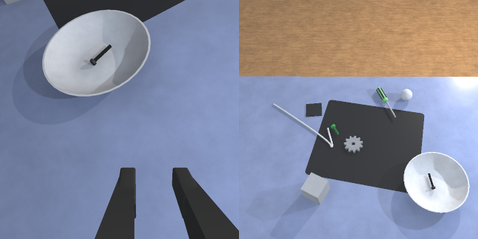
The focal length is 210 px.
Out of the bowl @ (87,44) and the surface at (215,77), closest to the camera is the surface at (215,77).
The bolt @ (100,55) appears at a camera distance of 0.343 metres.
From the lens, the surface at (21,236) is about 0.259 metres away.
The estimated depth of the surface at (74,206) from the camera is 0.260 metres.
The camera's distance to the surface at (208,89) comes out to 0.288 metres.
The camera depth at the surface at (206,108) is 0.277 metres.
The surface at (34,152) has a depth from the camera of 0.305 metres.
